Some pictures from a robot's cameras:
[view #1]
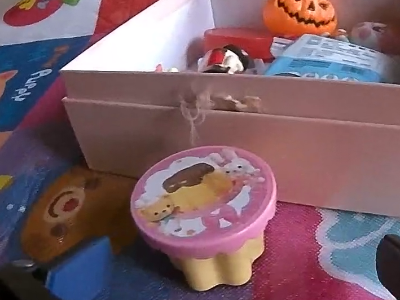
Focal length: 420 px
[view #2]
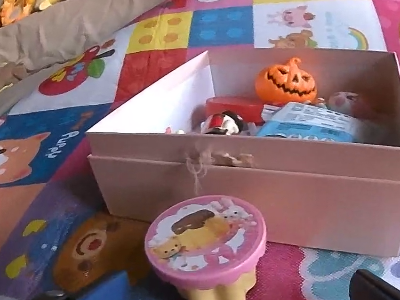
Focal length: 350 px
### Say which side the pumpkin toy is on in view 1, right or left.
right

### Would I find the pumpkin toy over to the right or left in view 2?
right

